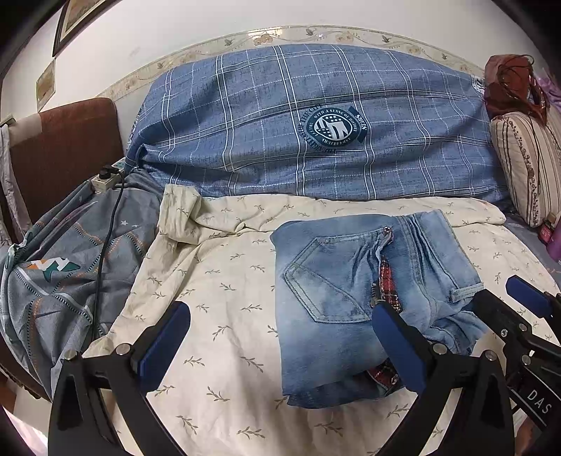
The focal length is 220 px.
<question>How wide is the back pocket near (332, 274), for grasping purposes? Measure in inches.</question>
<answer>I'd estimate 3.8 inches.</answer>
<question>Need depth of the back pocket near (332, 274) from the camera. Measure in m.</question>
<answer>Estimated at 0.219 metres.</answer>
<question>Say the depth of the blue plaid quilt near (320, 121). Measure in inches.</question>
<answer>The depth is 17.2 inches.</answer>
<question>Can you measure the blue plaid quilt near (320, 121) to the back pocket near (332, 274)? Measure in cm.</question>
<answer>Roughly 38.2 centimetres.</answer>
